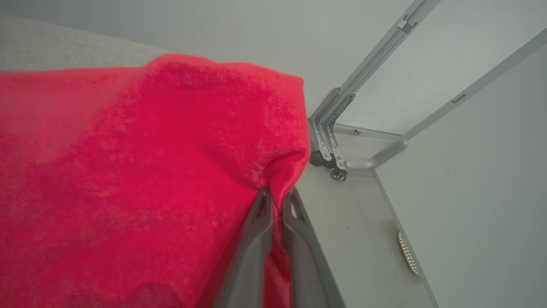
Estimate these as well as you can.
<question>between pixel (419, 186) and pixel (497, 193) which is further from camera</question>
<answer>Pixel (419, 186).</answer>
<question>between pixel (255, 11) and pixel (419, 282) which is further from camera</question>
<answer>Pixel (419, 282).</answer>
<question>What's the length of the vector from pixel (341, 235) to pixel (419, 186)?</question>
<answer>11.7 inches.</answer>
<question>For this image, is pixel (377, 262) less than 10 inches away from the camera? Answer yes or no.</question>
<answer>No.</answer>
<question>If I'm looking through this camera, how far away is pixel (341, 235)?</question>
<answer>27.4 inches.</answer>
<question>Estimate the camera's range to pixel (434, 28).</question>
<answer>24.6 inches.</answer>
<question>How far off is pixel (434, 28) from pixel (497, 193)?</question>
<answer>20.4 inches.</answer>
